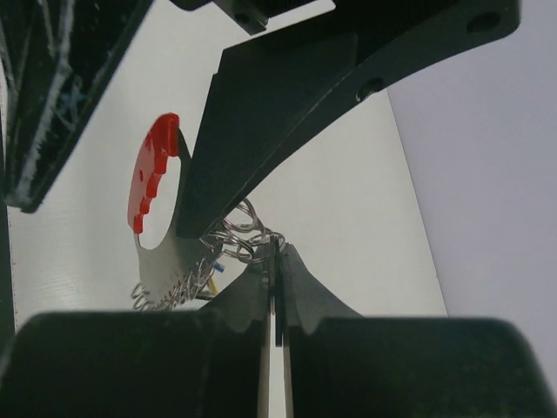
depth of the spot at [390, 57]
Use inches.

3.9 in

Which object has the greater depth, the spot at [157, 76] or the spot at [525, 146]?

The spot at [525, 146]

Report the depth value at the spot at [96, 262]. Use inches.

13.9 in

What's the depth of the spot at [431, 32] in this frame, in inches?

3.6 in

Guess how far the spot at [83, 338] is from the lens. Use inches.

1.3 in

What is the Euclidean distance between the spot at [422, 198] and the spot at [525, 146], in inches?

8.1 in

